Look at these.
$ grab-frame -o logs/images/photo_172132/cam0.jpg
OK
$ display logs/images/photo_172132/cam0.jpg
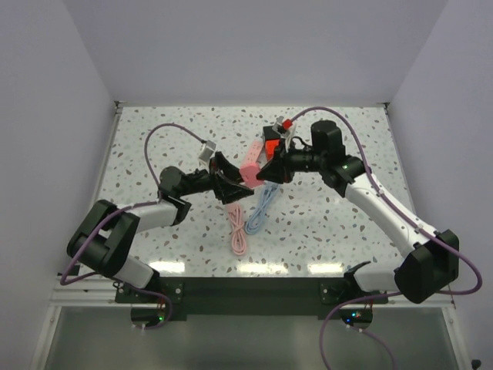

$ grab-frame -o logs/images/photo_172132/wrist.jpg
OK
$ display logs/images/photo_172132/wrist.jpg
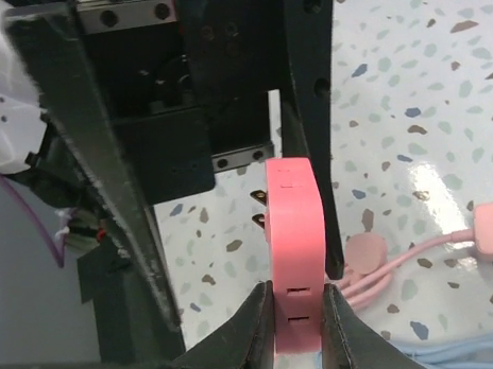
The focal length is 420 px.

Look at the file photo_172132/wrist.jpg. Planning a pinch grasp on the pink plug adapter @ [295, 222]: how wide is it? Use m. About 0.016 meters across.
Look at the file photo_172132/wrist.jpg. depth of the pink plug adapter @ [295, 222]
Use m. Looks like 0.124 meters.
